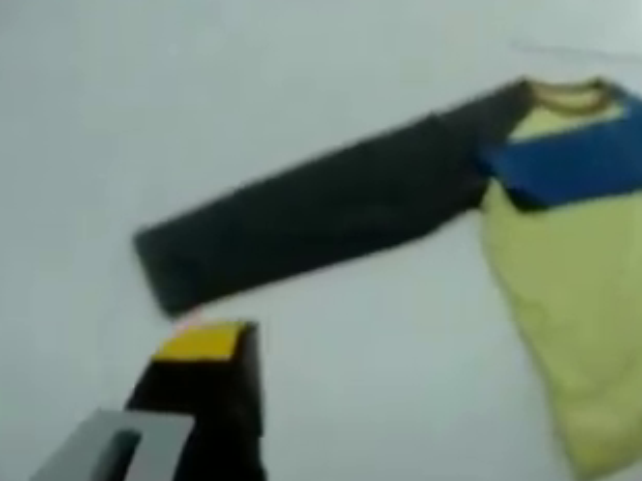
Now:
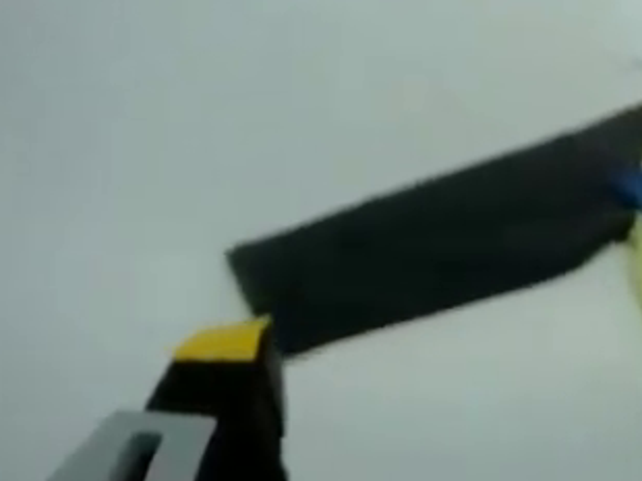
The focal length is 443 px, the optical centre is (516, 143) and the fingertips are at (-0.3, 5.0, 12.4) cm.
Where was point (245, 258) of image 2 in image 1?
[148, 240]
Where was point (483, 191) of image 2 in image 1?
[347, 171]
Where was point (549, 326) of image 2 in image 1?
[404, 290]
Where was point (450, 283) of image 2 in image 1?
[311, 250]
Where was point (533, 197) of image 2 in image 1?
[392, 173]
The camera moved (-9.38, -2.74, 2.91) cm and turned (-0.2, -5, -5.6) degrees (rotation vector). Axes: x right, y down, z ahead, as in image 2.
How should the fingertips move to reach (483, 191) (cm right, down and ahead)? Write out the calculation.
In image 1: (347, 171)
Lens distortion: too large to triangulate
Depth ≈ 35.7 cm
Right of the camera = (x − centre x) × depth ÷ focal length = (483 − 516) × 35.7 ÷ 443 = -2.7 cm
Down from the camera = (y − centre y) × depth ÷ focal length = (191 − 143) × 35.7 ÷ 443 = 3.9 cm
Offset = (right, down, depth) − fingertips = (-2.7, 3.9, 35.7) − (-0.3, 5.0, 12.4) = (-2.4, -1.1, 23.3) cm
Between the fingers? no
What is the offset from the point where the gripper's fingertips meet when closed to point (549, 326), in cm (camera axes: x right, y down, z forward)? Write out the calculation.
In image 1: (404, 290)
Lens distortion: too large to triangulate
Depth ≈ 28.6 cm
Right of the camera ≈ 2.3 cm
Down from the camera ≈ 12.6 cm
Offset = (right, down, depth) − fingertips = (2.3, 12.6, 28.6) − (-0.3, 5.0, 12.4) = (2.6, 7.6, 16.2) cm
Between the fingers? no
